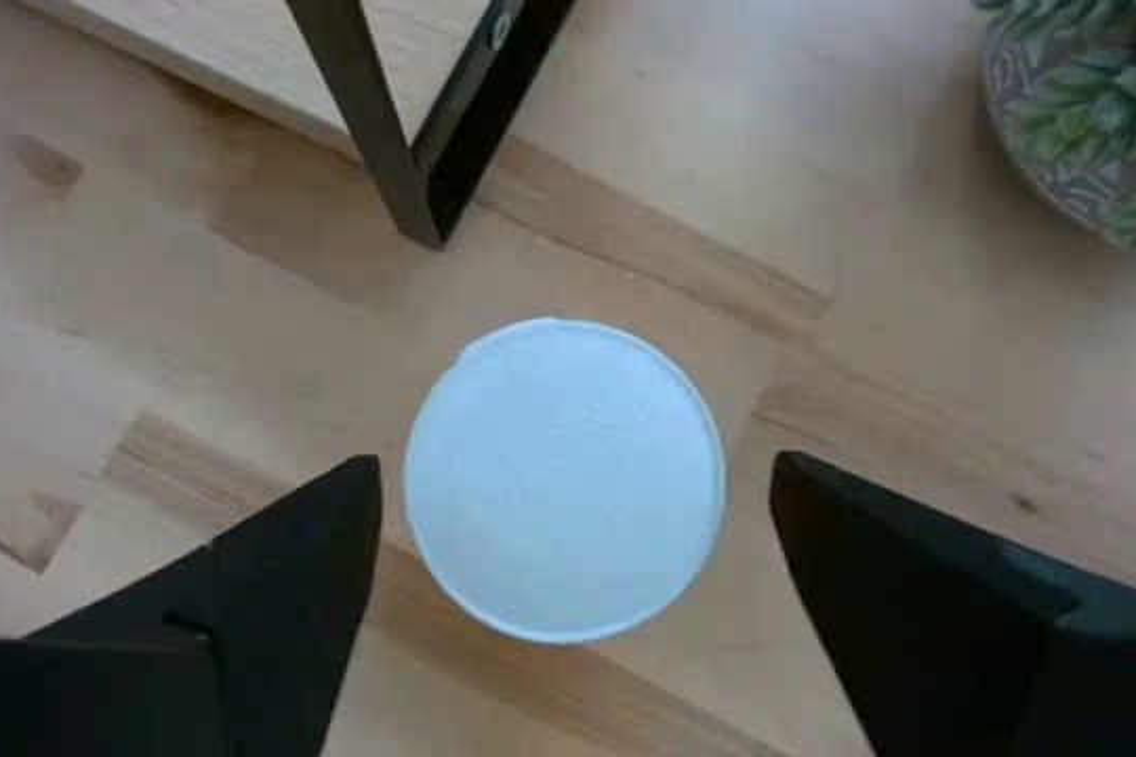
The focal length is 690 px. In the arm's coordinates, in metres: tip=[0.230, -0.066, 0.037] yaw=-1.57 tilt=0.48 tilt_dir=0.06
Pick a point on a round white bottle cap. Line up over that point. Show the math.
Round white bottle cap: pixel (564, 505)
Going straight down, the gripper lands at: (595, 489)
Offset right in the image ≈ -0.006 m
Offset up in the image ≈ -0.002 m
Image right, in the arm's axes = (cos(yaw), sin(yaw)) = (cos(-1.57), sin(-1.57)) = (0.001, -1.000)
Image up, in the arm's axes = (-sin(yaw), cos(yaw)) = (1.000, 0.001)
Move = offset right × image right + offset up × image up = -0.006 × (0.001, -1.000) + (-0.002) × (1.000, 0.001) = (-0.002, 0.006) m
New position = tip + move = (0.230, -0.066) + (-0.002, 0.006) = (0.228, -0.060) m
Distance to move = √((-0.002)² + 0.006²) = 0.006 m
Already lined up (within 0.02 m)? 0.006 < 0.02, so yes
